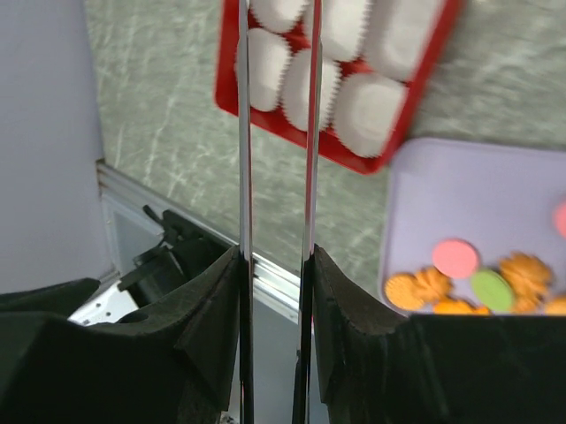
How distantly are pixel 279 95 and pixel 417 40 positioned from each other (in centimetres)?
14.6

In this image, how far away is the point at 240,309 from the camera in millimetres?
130

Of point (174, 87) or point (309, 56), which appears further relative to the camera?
point (174, 87)

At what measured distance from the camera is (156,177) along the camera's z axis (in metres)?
0.601

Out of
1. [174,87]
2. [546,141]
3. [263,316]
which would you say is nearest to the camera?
[546,141]

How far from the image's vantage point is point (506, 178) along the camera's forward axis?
0.314 meters

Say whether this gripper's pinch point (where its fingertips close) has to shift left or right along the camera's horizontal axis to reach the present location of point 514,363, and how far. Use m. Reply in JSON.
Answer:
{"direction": "right", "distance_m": 0.025}

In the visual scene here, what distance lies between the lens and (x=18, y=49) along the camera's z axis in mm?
495

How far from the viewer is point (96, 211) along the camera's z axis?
2.382 feet

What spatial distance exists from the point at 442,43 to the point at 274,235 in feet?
1.035

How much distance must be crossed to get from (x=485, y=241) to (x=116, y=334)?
372 mm

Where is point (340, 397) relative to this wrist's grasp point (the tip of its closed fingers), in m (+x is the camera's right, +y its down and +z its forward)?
(0.016, 0.019, -0.079)

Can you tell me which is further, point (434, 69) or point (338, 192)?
point (338, 192)

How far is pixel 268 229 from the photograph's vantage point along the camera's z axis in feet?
1.655

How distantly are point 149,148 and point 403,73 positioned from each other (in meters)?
0.431

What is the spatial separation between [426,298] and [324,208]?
0.158 meters

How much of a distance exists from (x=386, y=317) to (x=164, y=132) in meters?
0.535

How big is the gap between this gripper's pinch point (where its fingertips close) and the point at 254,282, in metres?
0.432

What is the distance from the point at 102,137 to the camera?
2.105 feet

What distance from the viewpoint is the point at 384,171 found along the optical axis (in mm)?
377

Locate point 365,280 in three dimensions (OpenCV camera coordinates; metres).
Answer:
(0.098, 0.090, 0.447)

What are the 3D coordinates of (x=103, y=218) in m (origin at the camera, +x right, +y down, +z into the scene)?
(-0.399, 0.017, 0.744)

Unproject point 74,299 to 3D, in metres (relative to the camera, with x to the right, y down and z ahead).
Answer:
(-0.162, 0.067, 0.260)

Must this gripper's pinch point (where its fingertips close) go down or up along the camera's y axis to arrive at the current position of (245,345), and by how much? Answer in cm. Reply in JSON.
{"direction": "down", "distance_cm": 3.1}

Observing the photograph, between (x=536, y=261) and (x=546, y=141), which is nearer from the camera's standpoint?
(x=546, y=141)

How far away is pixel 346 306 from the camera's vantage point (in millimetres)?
83

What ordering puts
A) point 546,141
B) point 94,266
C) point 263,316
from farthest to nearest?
point 94,266, point 263,316, point 546,141
